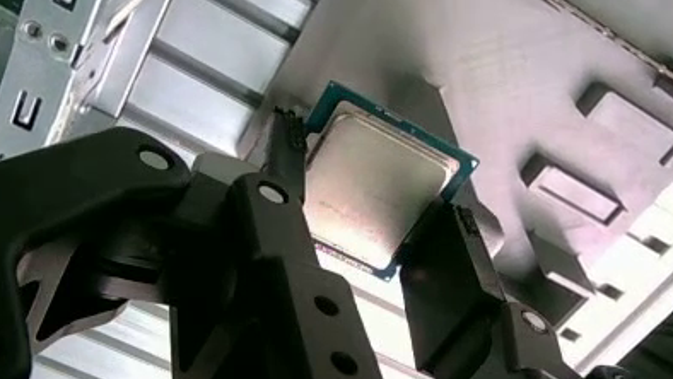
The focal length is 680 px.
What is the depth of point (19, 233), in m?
0.085
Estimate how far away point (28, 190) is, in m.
0.092
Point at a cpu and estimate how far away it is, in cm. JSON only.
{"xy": [383, 183], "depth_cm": 15.2}
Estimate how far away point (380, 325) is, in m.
0.439
